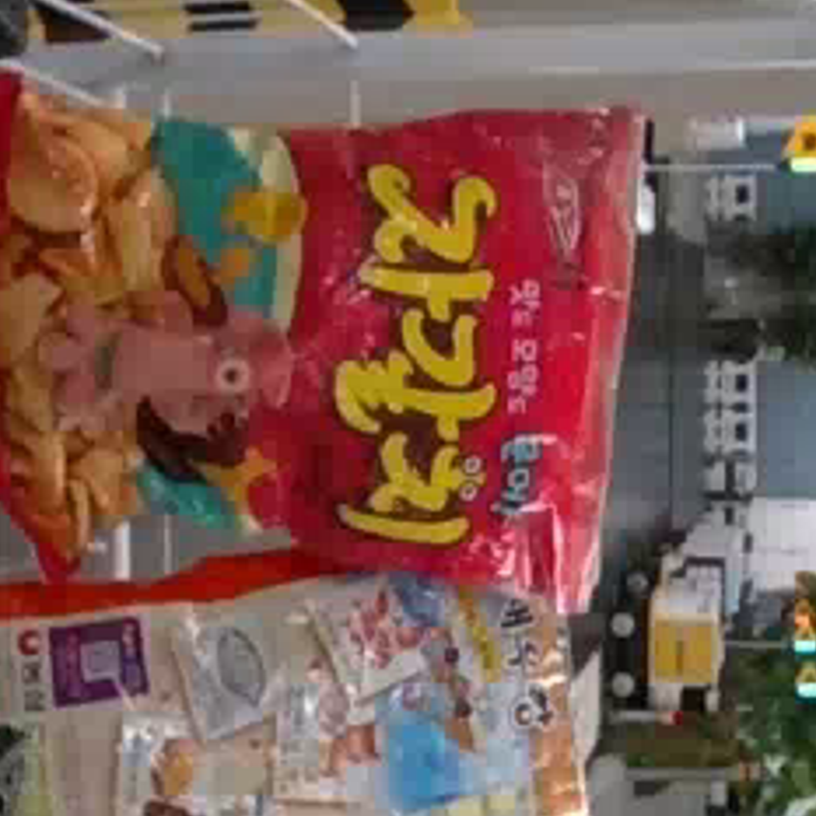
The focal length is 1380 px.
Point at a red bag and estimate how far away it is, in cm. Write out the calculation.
Pixel: (285, 330)
Opposite edges: (279, 526), (304, 131)
Size in the image = sqrt((304 - 279)^2 + (526 - 131)^2) = 396 px
True size: about 12.9 cm
Depth = focal length * true size / size in the image = 1380 * 12.9 / 396 = 45.0 cm
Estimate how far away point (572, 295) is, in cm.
45.9
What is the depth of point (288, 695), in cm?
45.5
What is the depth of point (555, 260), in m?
0.456
